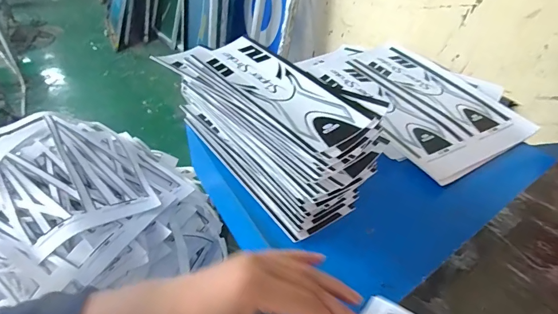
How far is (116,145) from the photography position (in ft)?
2.53

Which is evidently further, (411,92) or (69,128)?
(69,128)

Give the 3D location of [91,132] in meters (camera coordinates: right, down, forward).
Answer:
(-0.414, -0.054, 0.773)

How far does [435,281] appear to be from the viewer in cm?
32.6

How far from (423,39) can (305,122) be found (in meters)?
1.05

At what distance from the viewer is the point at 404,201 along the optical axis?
0.43 metres

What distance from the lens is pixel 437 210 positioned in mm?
421

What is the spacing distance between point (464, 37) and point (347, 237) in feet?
3.25

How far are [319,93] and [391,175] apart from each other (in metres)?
0.14

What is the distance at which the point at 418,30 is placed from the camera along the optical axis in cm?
125.9

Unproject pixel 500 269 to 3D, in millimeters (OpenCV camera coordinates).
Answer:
(215, 109, 339)

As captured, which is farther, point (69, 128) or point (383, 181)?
point (69, 128)

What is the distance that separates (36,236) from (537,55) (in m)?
1.24

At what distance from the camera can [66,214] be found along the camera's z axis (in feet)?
2.06

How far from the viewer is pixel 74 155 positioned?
0.70 meters

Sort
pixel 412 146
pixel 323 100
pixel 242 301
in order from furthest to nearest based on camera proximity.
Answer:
1. pixel 412 146
2. pixel 323 100
3. pixel 242 301

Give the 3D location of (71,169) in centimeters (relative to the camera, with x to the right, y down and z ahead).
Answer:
(-40.3, 2.5, 67.7)

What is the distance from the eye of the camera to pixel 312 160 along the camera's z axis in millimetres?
368

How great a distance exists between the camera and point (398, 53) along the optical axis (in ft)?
2.33

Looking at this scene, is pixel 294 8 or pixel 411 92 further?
pixel 294 8

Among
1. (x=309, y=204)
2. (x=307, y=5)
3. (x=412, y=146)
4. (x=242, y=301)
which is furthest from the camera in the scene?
(x=307, y=5)

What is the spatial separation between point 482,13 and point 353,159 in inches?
37.32

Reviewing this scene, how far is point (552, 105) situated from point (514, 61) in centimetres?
15.8
